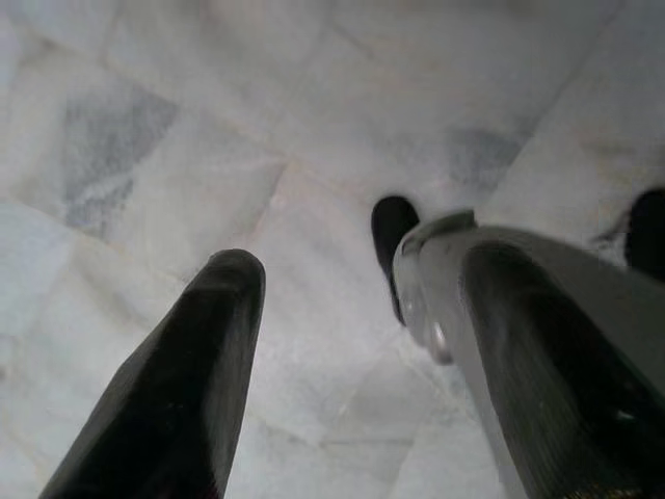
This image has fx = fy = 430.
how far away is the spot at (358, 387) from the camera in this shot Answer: 25.4 inches
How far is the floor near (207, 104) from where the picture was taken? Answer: 23.7 inches
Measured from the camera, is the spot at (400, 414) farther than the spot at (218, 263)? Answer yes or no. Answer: Yes
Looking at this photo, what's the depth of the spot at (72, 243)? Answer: 25.8 inches
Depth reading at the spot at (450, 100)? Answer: 22.6 inches
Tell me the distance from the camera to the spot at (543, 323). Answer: 2.8 inches
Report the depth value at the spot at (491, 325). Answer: 3.4 inches
